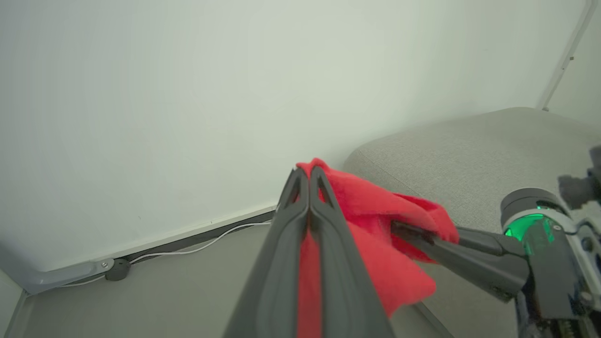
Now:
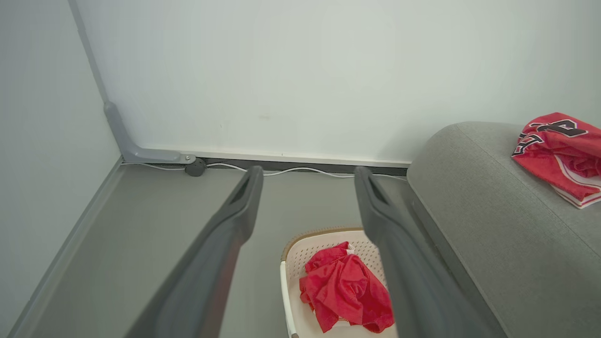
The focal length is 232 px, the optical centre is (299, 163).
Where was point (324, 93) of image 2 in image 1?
[232, 154]
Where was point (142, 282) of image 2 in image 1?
out of view
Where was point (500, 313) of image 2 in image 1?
[441, 317]
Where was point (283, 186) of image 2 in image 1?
[221, 254]
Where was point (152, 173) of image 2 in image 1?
[68, 294]
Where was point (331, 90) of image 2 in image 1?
[237, 150]
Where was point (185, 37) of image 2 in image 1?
[56, 150]
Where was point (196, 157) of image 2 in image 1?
[115, 260]
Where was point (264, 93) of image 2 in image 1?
[168, 174]
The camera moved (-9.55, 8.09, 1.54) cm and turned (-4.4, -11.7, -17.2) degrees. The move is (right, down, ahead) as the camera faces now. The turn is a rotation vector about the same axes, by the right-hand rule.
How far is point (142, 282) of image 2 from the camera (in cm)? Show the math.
Same point in image 1: out of view, so can't triangulate
Estimated depth: about 43.4 cm
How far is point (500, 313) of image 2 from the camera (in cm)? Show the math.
Same point in image 1: (441, 317)
Lens distortion: too large to triangulate
Estimated depth: about 39.3 cm
